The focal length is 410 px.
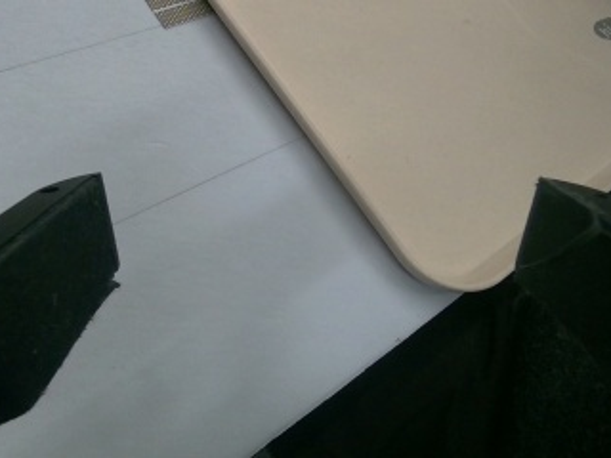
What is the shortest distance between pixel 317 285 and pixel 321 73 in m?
0.118

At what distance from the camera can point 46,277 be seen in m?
0.067

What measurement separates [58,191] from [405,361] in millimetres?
154

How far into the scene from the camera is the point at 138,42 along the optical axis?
207 millimetres

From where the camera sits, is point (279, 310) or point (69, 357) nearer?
point (69, 357)

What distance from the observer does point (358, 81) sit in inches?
9.05

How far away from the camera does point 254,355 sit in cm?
16.4

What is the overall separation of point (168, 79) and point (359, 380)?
6.63 inches

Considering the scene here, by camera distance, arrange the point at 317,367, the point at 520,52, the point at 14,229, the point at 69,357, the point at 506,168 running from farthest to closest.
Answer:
the point at 520,52 → the point at 506,168 → the point at 317,367 → the point at 69,357 → the point at 14,229

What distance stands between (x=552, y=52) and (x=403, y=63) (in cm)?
11.7

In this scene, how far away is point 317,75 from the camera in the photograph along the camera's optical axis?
0.735 feet

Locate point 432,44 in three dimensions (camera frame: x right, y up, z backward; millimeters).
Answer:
(78, 113, -256)

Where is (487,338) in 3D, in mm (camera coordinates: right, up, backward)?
(87, -52, -200)

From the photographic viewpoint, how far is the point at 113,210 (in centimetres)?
17.1

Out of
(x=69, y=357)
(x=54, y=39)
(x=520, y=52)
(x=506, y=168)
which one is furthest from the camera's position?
(x=520, y=52)

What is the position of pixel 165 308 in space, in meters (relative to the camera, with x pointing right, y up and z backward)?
(-0.056, -0.031, -0.161)

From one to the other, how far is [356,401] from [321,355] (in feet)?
0.074

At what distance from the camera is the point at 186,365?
15.5cm

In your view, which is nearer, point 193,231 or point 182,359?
point 182,359

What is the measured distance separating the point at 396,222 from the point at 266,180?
0.215ft

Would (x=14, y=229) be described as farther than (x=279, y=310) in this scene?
No

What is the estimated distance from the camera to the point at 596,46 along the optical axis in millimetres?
297

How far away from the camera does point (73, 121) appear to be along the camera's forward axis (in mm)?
181
